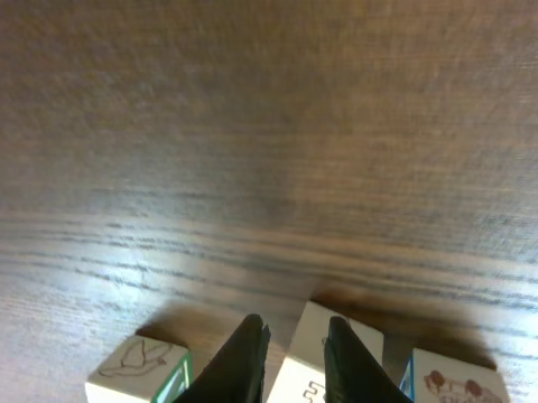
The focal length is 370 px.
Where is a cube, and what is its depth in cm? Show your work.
Location: (142, 374)
Edge pixels: (95, 369), (192, 369)
Size in the image = 192 − 95 = 97 px
Real size ≈ 3.9 cm
Distance = focal length × real size / size in the image = 370 × 3.9 / 97 = 14.9 cm
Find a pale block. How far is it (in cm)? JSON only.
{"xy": [444, 380], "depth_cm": 11.7}
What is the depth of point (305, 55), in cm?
10.9
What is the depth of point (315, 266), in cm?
13.2
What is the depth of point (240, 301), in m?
0.15
